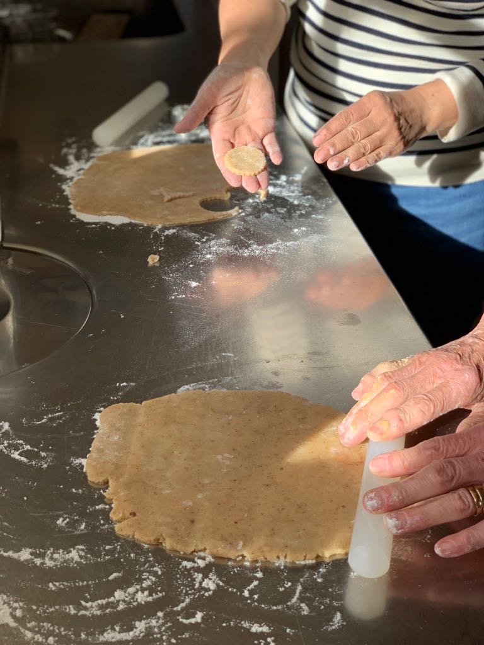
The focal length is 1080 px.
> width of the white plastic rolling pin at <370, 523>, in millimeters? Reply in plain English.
About 24 mm, judging by the image.
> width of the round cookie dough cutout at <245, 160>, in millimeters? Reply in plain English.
About 49 mm, judging by the image.
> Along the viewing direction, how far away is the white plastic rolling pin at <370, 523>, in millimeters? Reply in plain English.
It's 888 mm away.
